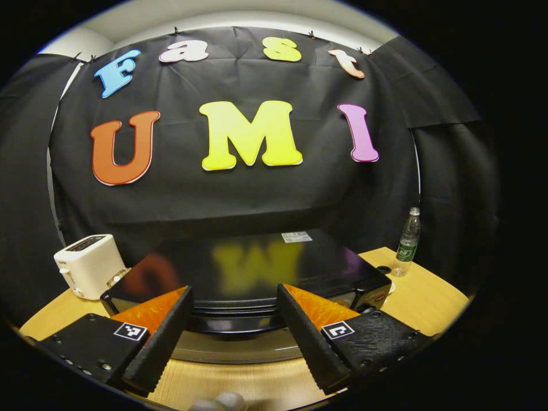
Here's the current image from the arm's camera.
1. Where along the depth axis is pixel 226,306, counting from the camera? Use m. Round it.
about 0.14 metres
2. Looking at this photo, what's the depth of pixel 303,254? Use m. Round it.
about 0.25 metres
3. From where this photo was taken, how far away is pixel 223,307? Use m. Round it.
about 0.14 metres
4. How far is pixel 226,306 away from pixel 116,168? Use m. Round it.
about 0.63 metres
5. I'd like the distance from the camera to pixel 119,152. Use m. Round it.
about 0.44 metres
